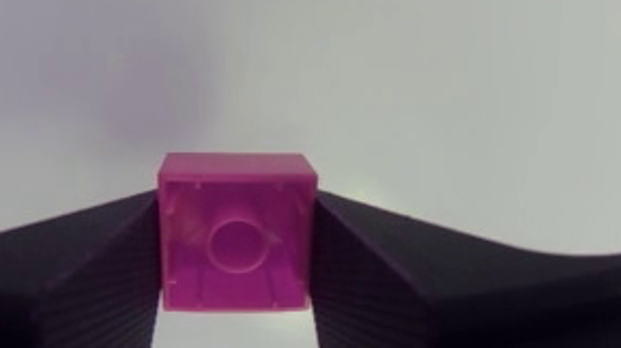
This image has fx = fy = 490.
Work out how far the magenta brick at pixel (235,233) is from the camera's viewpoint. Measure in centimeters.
roughly 9.8 centimeters
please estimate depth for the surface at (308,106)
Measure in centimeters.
roughly 16.4 centimeters
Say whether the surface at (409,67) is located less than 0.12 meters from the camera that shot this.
no
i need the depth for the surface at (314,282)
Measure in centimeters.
roughly 9.8 centimeters
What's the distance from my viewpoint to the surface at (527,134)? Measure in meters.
roughly 0.195 meters
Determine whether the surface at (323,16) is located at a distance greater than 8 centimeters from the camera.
yes
